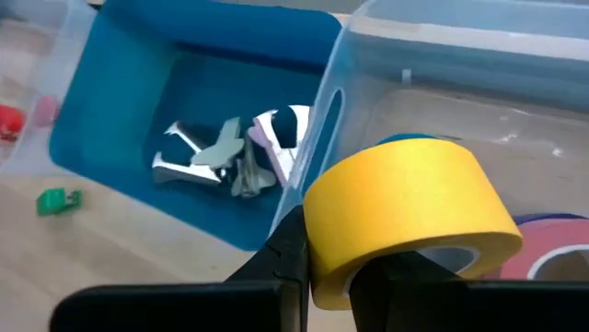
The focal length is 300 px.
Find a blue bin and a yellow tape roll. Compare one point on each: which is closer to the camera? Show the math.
Blue bin: at (139, 101), depth ≈ 25.3 cm
Yellow tape roll: at (406, 216), depth ≈ 6.3 cm
Compare the depths: 6.3 < 25.3
Closer to the camera: yellow tape roll
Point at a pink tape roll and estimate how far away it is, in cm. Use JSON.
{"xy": [552, 258], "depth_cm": 11.6}
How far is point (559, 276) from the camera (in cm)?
11.6
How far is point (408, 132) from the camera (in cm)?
19.4
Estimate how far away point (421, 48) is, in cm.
17.6
